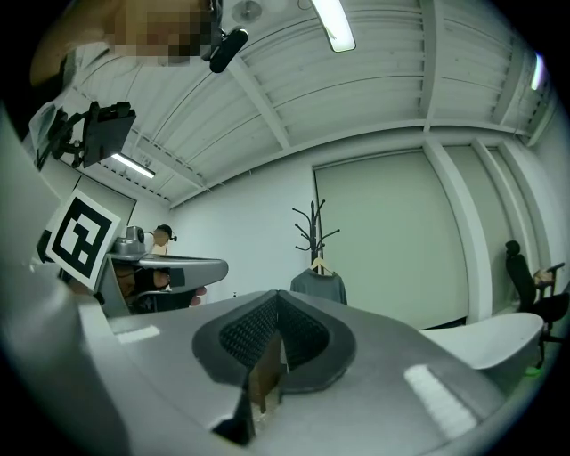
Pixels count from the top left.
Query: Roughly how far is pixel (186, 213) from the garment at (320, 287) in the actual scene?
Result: My estimate is 349.1 centimetres.
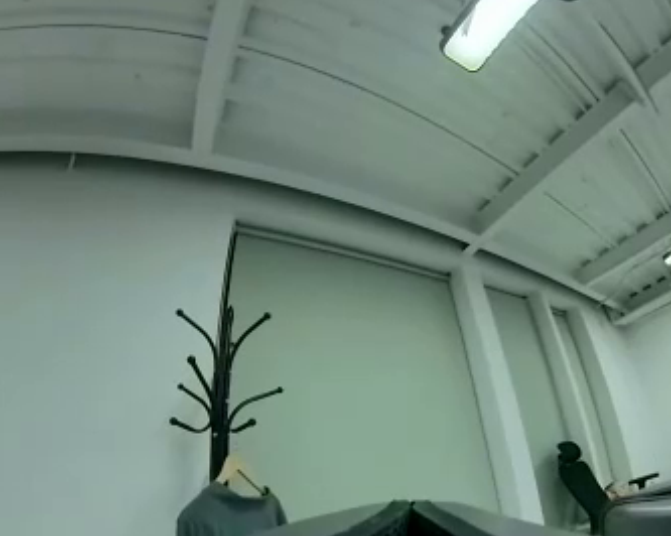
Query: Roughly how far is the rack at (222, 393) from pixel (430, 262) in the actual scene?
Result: My estimate is 175.6 centimetres.
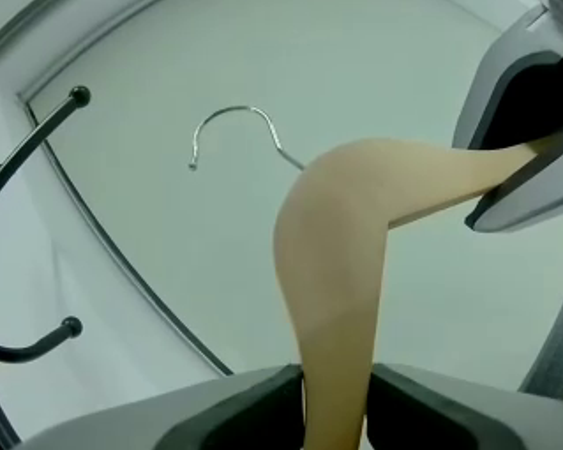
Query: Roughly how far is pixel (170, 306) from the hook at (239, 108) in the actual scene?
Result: My estimate is 50.8 centimetres.
